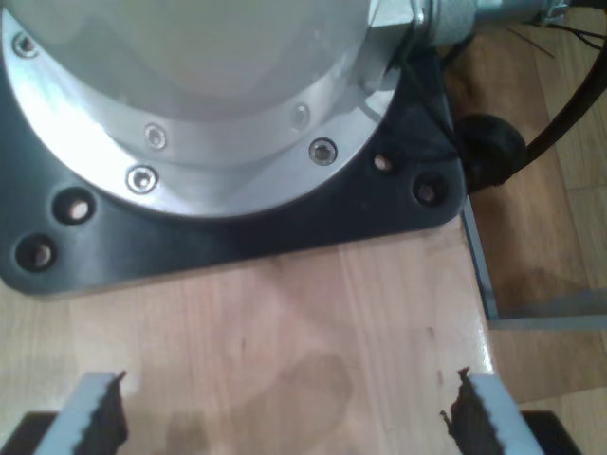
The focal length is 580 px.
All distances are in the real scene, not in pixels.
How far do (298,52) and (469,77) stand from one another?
3.326 feet

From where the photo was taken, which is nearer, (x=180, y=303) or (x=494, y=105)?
(x=180, y=303)

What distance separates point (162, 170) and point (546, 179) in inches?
39.22

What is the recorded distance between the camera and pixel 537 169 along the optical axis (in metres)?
1.026

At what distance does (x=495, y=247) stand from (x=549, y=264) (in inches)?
3.88

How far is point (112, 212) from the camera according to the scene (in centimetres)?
16.7

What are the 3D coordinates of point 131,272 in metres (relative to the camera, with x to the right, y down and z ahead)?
(-0.052, 0.012, 0.176)

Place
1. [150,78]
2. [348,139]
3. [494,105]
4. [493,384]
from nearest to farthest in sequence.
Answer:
[150,78]
[493,384]
[348,139]
[494,105]

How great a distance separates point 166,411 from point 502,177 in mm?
133

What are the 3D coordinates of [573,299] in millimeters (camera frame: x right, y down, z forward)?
(447, 112, 971)

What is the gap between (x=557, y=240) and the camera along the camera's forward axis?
101.1 cm

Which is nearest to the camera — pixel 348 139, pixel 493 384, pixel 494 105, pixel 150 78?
pixel 150 78

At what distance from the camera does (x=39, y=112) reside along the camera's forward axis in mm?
168

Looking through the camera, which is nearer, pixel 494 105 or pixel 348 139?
pixel 348 139

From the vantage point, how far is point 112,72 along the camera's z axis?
0.300ft

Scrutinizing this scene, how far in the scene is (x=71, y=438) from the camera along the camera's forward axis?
104mm

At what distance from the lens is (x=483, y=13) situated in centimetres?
15.5

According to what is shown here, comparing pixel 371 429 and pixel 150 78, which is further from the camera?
pixel 371 429

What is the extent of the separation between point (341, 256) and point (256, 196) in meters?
0.038

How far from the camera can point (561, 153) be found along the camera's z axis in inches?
40.72

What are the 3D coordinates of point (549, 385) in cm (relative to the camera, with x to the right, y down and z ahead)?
(40.1, 25.2, 95.7)

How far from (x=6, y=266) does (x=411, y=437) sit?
0.132 metres

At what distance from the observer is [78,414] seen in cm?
11.0
